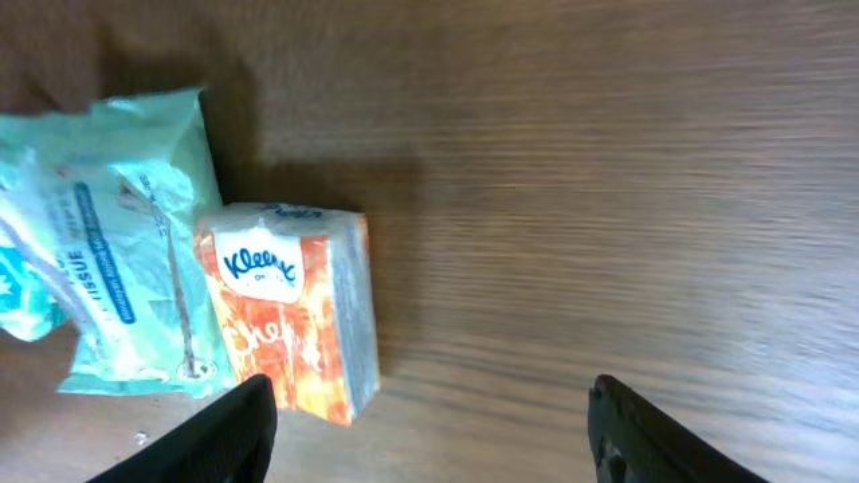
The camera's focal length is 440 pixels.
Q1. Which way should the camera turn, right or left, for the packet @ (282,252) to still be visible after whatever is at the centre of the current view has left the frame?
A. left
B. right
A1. A. left

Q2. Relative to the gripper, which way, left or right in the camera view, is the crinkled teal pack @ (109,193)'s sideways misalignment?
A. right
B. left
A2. B. left

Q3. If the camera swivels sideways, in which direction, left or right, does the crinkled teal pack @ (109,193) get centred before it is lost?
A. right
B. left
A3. B. left

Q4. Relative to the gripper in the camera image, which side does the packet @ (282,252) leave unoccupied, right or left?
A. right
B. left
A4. A. right

